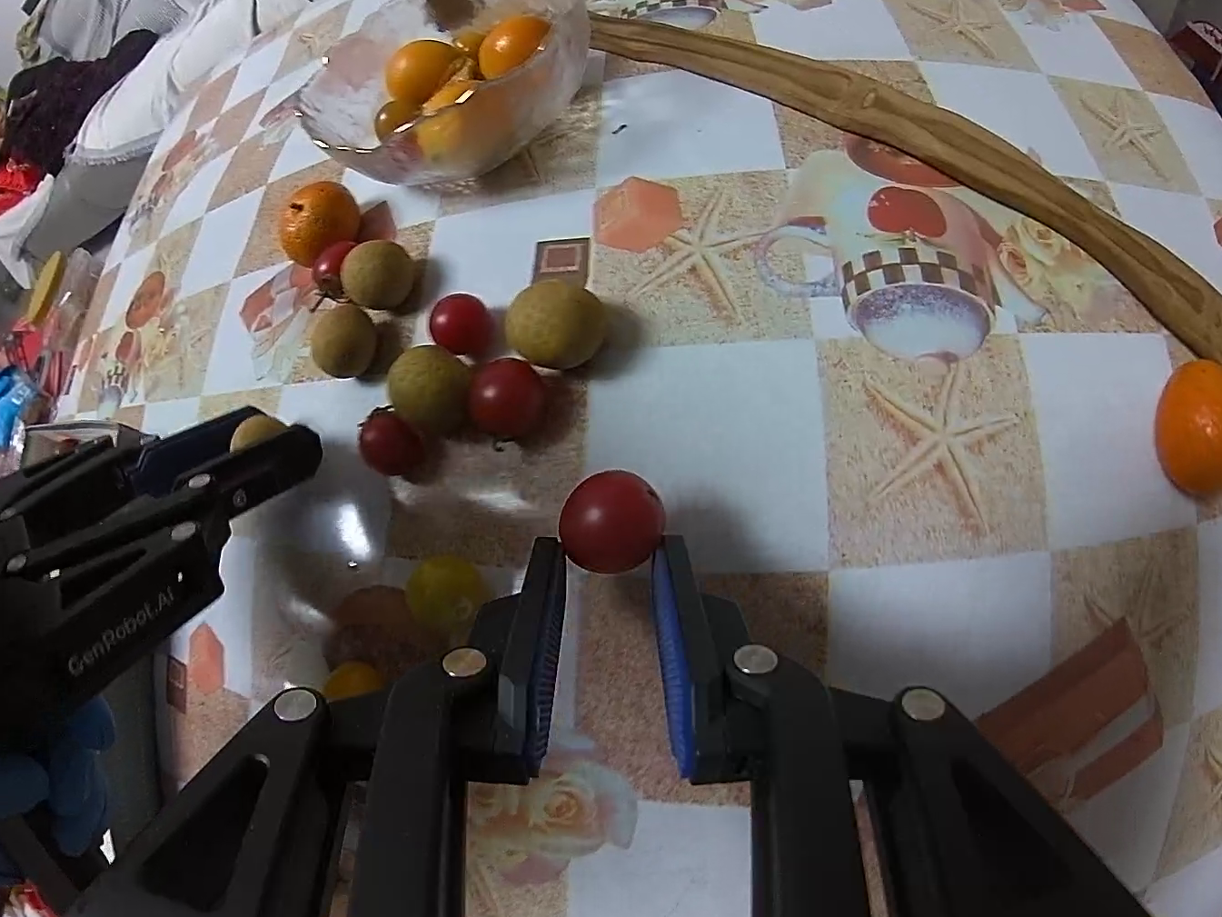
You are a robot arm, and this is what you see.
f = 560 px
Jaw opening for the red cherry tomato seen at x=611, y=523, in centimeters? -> about 2.3 centimeters
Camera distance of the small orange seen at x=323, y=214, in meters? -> about 0.190 meters
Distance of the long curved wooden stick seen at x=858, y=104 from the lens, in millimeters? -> about 158 millimeters
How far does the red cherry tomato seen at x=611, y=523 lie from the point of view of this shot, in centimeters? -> about 11.4 centimeters
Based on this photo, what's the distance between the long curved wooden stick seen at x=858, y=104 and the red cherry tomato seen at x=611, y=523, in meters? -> about 0.163 meters
